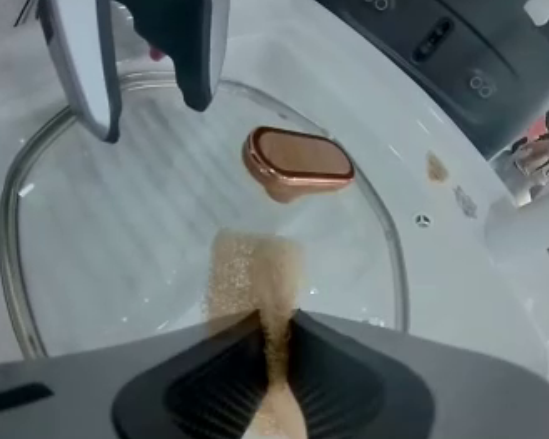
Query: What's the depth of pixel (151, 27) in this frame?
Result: I'd estimate 13.7 centimeters.
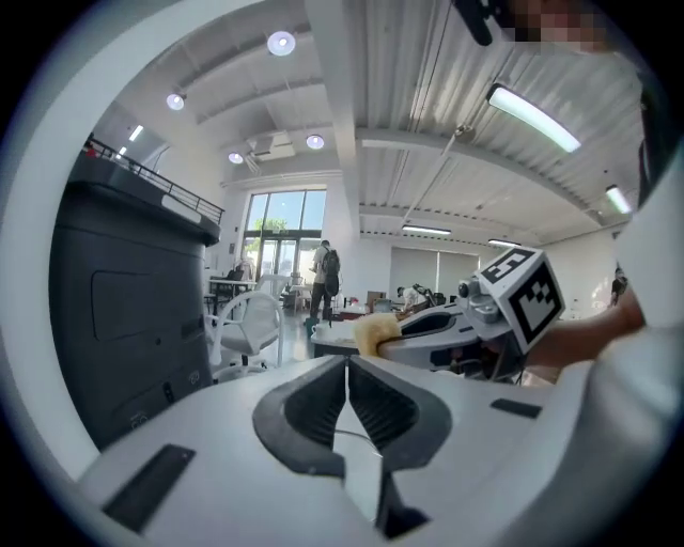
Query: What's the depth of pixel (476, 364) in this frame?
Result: I'd estimate 11.1 centimeters.
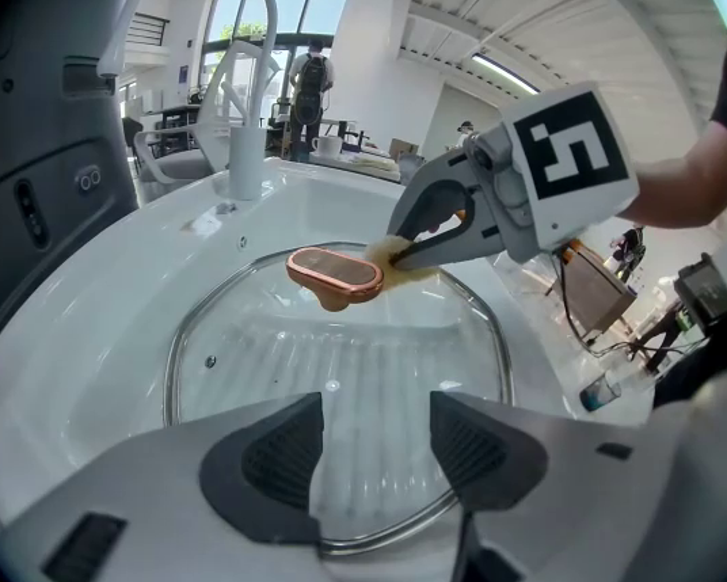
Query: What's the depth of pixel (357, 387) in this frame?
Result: I'd estimate 15.6 centimeters.
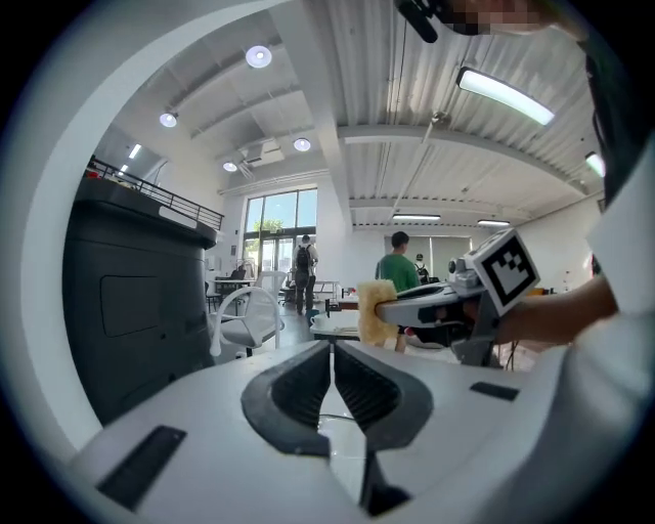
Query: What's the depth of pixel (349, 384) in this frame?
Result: I'd estimate 8.2 centimeters.
